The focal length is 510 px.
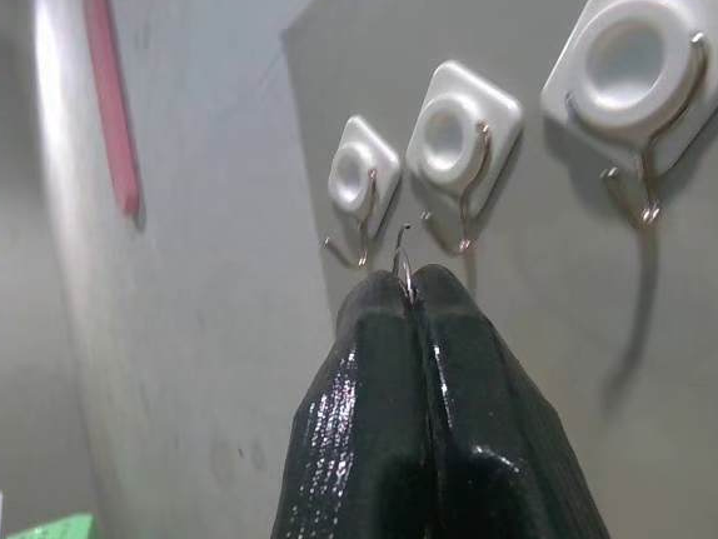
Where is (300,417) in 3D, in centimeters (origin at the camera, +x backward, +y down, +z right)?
(-6.5, 1.9, -0.7)

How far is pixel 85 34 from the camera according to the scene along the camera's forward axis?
2.273ft

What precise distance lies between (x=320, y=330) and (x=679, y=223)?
0.664 ft

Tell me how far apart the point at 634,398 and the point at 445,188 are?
8.9 centimetres

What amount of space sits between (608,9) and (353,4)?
129 mm

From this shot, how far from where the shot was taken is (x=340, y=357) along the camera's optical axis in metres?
0.070

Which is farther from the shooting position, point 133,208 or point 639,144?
point 133,208

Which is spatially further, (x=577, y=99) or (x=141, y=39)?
(x=141, y=39)

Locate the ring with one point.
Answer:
(402,248)

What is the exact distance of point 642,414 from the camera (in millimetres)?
136

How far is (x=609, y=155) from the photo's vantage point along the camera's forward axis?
0.430 ft

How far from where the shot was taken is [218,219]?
1.361 ft

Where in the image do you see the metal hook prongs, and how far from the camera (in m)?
[464, 243], 0.182 m

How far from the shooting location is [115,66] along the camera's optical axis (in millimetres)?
607

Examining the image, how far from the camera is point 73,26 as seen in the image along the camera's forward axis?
2.474 feet

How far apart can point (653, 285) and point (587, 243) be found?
2.1 cm

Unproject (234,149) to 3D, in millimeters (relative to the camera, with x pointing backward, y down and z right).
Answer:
(-365, -86, -89)

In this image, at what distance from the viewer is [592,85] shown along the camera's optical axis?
12.9 centimetres
